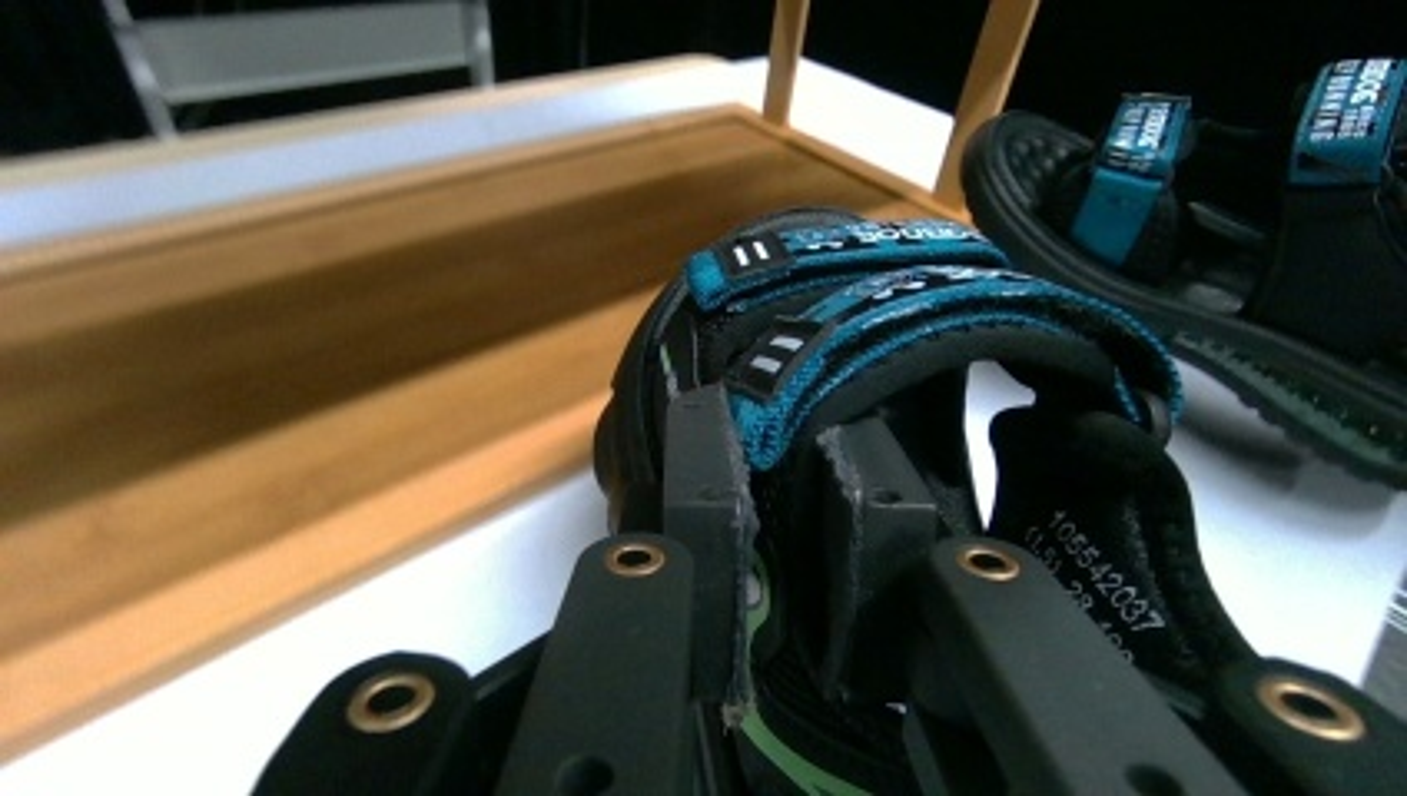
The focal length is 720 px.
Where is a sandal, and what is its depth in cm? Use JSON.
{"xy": [1242, 253], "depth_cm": 23.9}
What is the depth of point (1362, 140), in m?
0.202
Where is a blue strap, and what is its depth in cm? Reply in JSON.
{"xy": [1129, 177], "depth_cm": 23.6}
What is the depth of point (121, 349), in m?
0.250
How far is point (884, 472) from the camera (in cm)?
8.0
